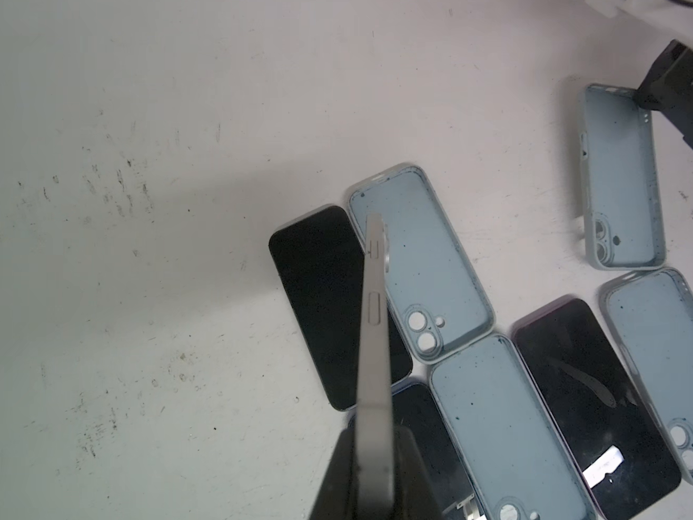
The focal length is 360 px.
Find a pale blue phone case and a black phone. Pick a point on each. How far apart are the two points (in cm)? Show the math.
Pale blue phone case: at (518, 462), depth ≈ 27.4 cm
Black phone: at (606, 425), depth ≈ 27.7 cm
Offset across the image ≈ 7.5 cm
Depth offset = 27.7 - 27.4 = 0.3 cm
Distance = √(offset across the image² + depth offset²) = √(7.5² + 0.3²) = 7.5 cm
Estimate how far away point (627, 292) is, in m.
0.303
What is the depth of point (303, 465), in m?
0.272
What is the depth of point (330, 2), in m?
0.357
